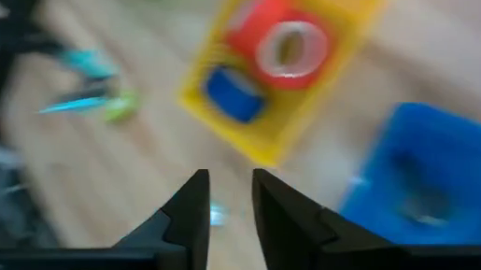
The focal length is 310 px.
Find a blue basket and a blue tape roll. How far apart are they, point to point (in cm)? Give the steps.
Blue basket: pixel (456, 149), depth: about 22.4 cm
Blue tape roll: pixel (233, 92), depth: about 26.0 cm
Offset in the image plane: about 17.0 cm
Depth offset = 26.0 - 22.4 = 3.6 cm
Distance = sqrt(offset in the image plane^2 + depth offset^2) = sqrt(17.0^2 + 3.6^2) = 17.4 cm
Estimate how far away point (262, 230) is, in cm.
9.2
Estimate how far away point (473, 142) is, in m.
0.198
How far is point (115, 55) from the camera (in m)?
0.414
